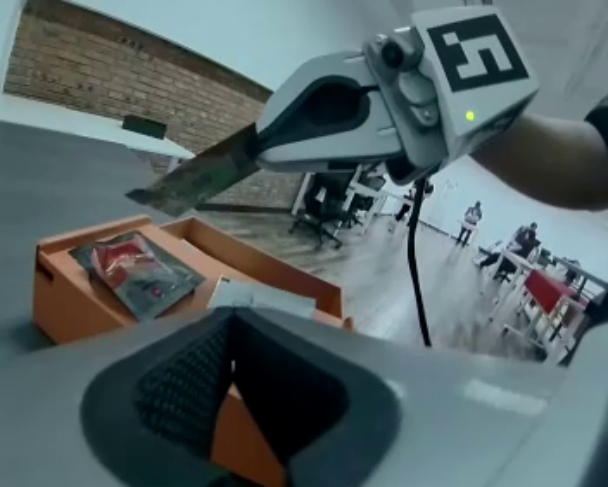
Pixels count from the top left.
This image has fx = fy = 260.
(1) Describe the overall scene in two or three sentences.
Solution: A hand-held gripper with a black-and-white square marker holds a flat, dark packet above a grey surface, while another gripper's jaws fill the bottom of the view. An orange box with a shiny packet on it sits on the surface. Behind it is a bright room with a brick wall, desks, chairs and a few people.
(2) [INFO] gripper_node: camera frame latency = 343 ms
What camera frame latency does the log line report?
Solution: 343 ms
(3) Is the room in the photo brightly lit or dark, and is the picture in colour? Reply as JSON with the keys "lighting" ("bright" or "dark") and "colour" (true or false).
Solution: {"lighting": "bright", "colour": true}
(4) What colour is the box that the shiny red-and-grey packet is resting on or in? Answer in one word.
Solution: Orange
(5) need distance the red packet near (125, 268) to the thin dark packet near (194, 182)
Answer in cm. Round it. Tell me briefly.
Solution: Around 8cm.
(6) What's the depth to the point at (185, 171)? Answer in cm. Round it. Tell me briefly.
Solution: About 16cm.
(7) Let me know the depth of the thin dark packet near (194, 182). Answer in cm. Round it. Tell me briefly.
Solution: Roughly 17cm from the viewpoint.
